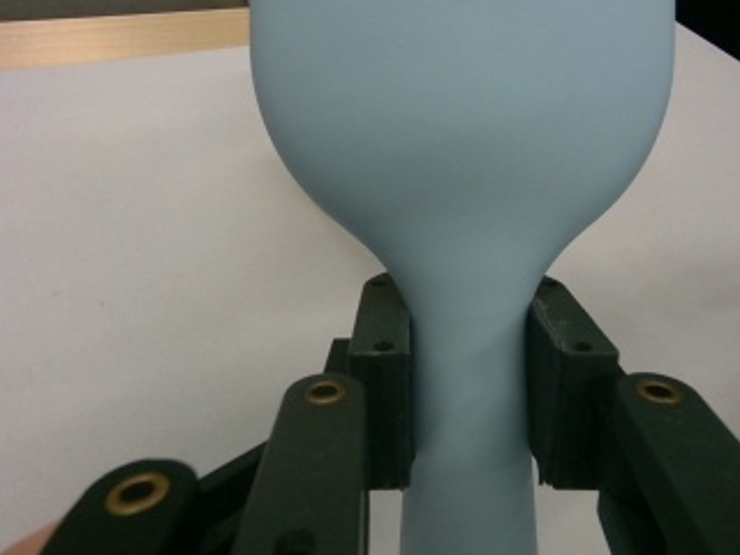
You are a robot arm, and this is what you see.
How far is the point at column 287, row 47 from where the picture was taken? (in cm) 7.7 cm, roughly.
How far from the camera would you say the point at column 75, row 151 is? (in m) I'd estimate 0.261 m.
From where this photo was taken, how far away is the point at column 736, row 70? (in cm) About 42.6 cm.
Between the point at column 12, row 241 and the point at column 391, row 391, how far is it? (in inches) Around 8.4 in.
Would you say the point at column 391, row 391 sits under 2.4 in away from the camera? No.
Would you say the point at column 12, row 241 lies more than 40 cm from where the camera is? No.
